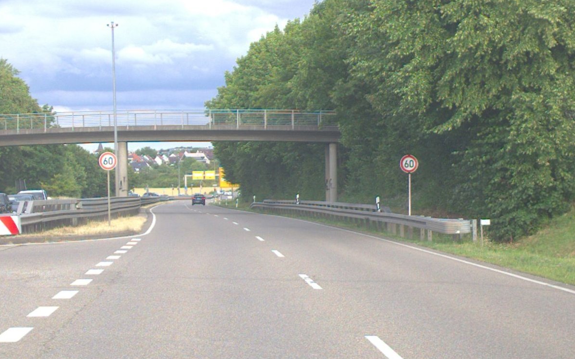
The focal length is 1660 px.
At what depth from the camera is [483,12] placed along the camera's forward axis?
46497mm

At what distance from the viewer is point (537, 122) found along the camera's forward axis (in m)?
46.4

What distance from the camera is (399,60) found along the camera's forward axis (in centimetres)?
4873

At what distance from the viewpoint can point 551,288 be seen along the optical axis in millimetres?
25059

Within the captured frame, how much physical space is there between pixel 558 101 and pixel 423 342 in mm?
31106

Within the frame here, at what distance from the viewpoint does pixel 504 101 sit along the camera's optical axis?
157 ft

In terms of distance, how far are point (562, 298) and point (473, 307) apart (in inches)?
85.6

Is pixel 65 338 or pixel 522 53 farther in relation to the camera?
pixel 522 53

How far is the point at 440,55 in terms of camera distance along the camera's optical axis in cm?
4770

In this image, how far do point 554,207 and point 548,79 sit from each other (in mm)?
3685

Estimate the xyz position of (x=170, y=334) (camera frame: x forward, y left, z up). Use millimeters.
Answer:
(16950, 1198, -1578)

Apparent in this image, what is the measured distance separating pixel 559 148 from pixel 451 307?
1019 inches

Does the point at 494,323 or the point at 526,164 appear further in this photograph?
the point at 526,164

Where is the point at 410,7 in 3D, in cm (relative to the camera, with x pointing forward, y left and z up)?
(4789, -355, 490)

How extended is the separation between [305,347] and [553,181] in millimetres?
32180

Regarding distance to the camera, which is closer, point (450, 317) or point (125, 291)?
point (450, 317)

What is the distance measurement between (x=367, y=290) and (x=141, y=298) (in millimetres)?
3709

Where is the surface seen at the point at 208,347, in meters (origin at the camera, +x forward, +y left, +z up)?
(15.59, 0.75, -1.57)

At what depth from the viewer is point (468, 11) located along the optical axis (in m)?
46.5

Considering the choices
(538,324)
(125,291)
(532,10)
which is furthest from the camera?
(532,10)

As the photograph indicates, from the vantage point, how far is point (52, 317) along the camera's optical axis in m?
19.1

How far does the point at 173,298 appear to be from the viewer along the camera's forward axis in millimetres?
22207

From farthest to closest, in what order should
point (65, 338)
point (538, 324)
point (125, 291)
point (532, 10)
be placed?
point (532, 10) → point (125, 291) → point (538, 324) → point (65, 338)
